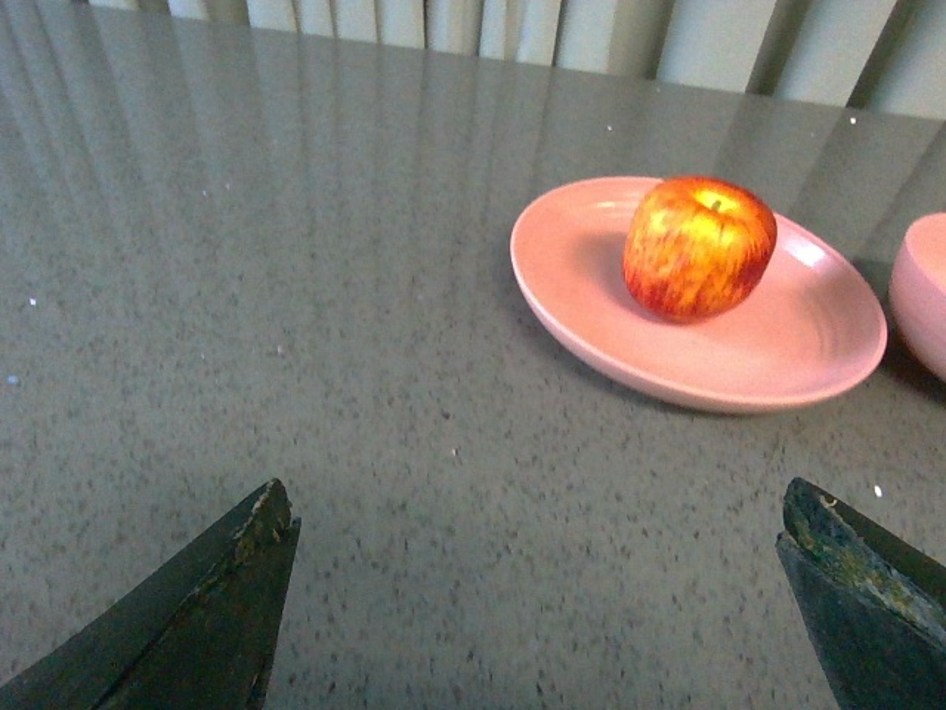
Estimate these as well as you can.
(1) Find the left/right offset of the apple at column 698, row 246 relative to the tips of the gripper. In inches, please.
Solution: right by 3.7
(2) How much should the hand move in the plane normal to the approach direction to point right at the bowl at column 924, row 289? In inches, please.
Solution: right by 8.1, then down by 1.5
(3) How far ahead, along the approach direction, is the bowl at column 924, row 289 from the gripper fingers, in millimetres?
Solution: 180
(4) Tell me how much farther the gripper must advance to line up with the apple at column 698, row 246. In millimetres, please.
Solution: 183
